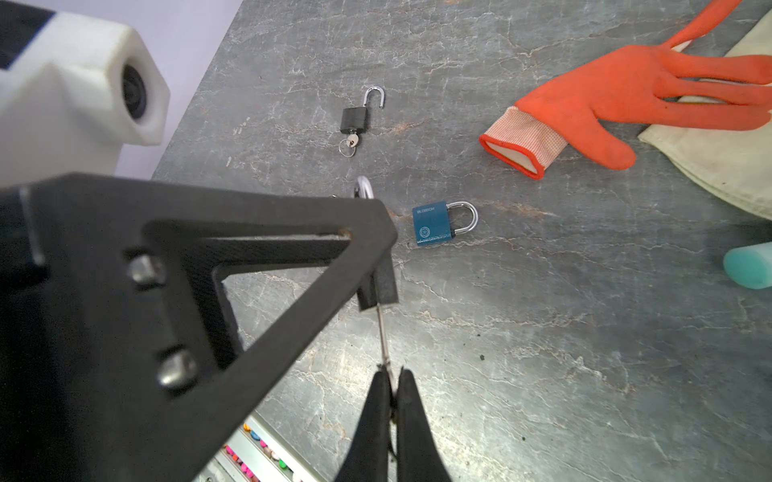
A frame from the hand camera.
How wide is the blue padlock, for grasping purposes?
36 millimeters
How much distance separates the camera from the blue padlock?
267 millimeters
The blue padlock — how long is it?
64 millimeters
